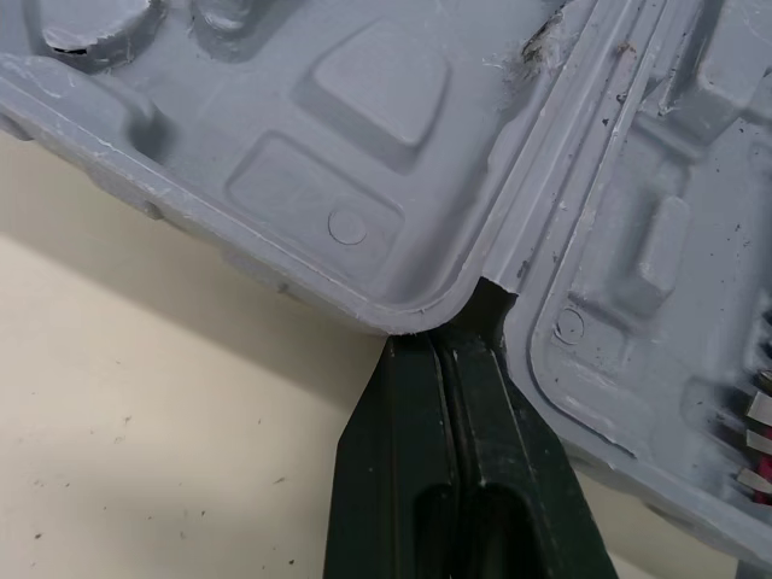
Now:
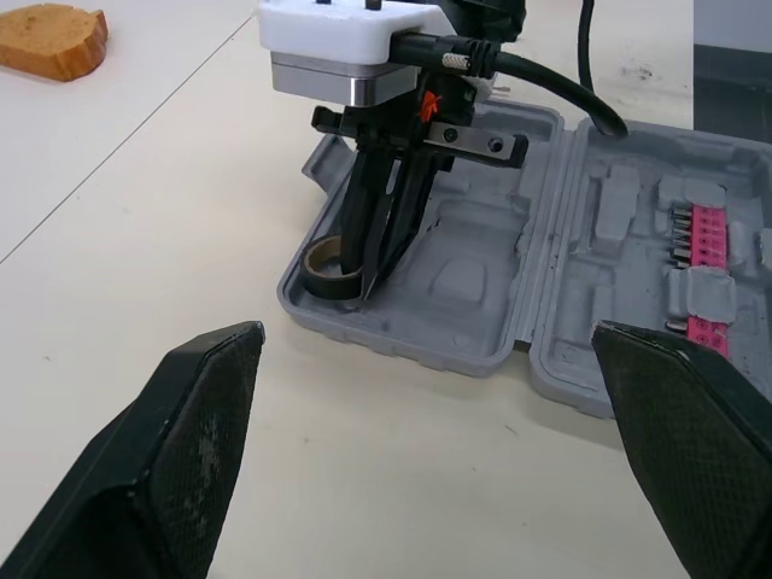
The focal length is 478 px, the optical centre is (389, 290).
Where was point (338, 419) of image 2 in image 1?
out of view
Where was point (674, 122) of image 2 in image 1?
out of view
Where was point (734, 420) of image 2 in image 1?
on the gripper
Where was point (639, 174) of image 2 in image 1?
out of view
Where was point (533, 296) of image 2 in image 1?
[547, 176]
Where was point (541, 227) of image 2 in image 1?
[598, 22]
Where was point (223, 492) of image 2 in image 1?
on the gripper
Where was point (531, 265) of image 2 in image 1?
[558, 102]
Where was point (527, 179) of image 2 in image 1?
out of view
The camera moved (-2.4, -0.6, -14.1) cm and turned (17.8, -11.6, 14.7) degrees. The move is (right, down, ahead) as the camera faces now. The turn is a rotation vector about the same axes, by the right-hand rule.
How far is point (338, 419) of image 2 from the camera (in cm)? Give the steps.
Match in image 1: out of view, so can't triangulate
Estimated depth ~ 21.6 cm
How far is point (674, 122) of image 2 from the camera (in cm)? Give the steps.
Match in image 1: out of view, so can't triangulate
Estimated depth ~ 32.2 cm
